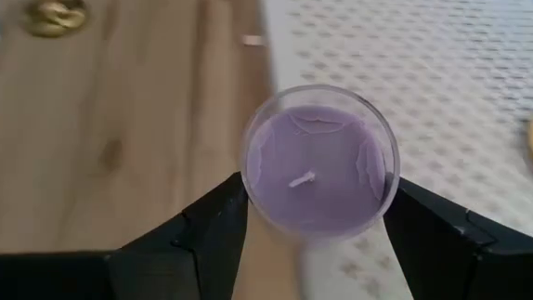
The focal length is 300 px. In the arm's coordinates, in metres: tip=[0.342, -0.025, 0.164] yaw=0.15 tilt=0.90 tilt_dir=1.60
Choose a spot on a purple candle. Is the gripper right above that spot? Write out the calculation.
Purple candle: at (319, 172)
Spot straight below the gripper: (320, 184)
Error right in the image ≈ -0.003 m
Error up in the image ≈ 0.000 m
Image right, in the arm's axes = (cos(yaw), sin(yaw)) = (cos(0.15), sin(0.15)) = (0.989, 0.149)
Image up, in the arm's axes = (-sin(yaw), cos(yaw)) = (-0.149, 0.989)
Move = error right × image right + error up × image up = -0.003 × (0.989, 0.149) + 0.000 × (-0.149, 0.989) = (-0.003, 0.000) m
Target = tip + move = (0.342, -0.025) + (-0.003, 0.000) = (0.339, -0.025) m
Length of the move = √((-0.003)² + 0.000²) = 0.003 m
Lined up (within 0.02 m)? 0.003 < 0.02, so yes
